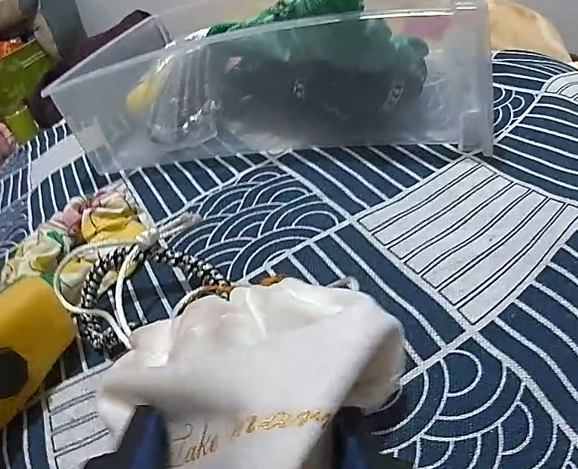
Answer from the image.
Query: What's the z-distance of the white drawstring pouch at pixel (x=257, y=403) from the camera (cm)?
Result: About 9.5 centimeters.
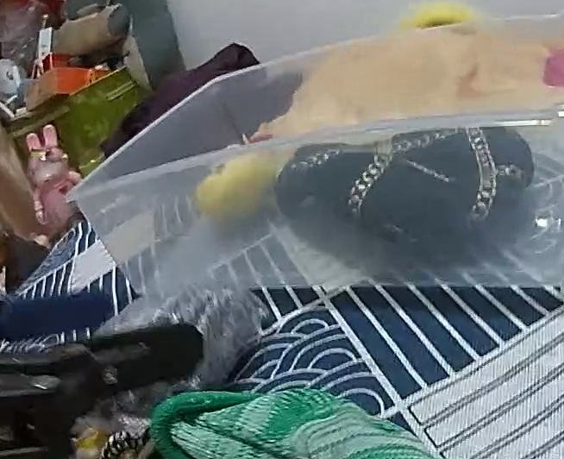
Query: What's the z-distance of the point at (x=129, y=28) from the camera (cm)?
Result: About 167.5 centimeters.
